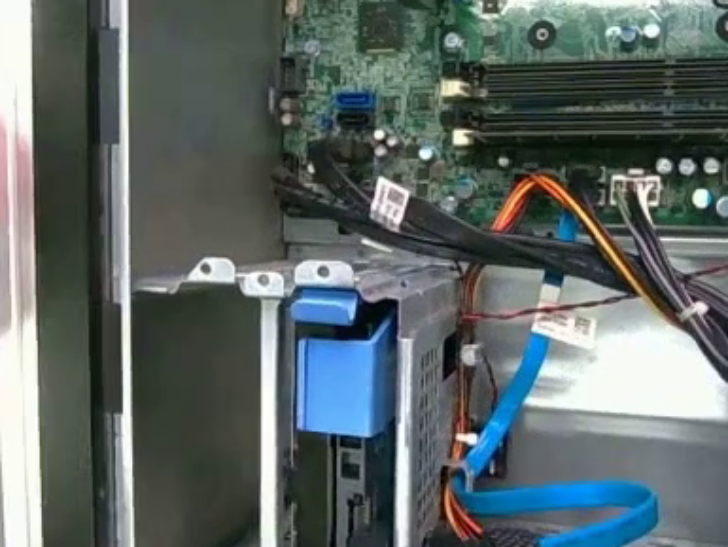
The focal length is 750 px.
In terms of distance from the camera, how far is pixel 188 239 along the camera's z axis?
10.71 inches

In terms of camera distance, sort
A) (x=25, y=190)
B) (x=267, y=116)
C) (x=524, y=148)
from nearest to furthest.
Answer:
(x=524, y=148), (x=267, y=116), (x=25, y=190)

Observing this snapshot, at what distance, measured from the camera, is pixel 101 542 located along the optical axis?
8.59 inches

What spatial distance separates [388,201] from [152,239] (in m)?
0.082

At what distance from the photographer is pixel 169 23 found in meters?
0.251

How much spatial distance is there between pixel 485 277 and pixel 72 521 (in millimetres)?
172

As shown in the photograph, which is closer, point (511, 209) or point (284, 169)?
point (511, 209)

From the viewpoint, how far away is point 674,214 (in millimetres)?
304

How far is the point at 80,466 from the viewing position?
0.705 ft

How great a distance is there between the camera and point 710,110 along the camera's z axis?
11.46 inches

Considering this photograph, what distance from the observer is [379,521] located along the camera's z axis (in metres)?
0.217

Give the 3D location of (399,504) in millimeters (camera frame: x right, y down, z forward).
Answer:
(10, 66, 214)

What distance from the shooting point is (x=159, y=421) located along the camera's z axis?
10.26 inches

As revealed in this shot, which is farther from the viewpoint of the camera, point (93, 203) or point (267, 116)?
point (267, 116)

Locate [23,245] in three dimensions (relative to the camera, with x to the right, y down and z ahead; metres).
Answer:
(-0.194, -0.016, 0.433)
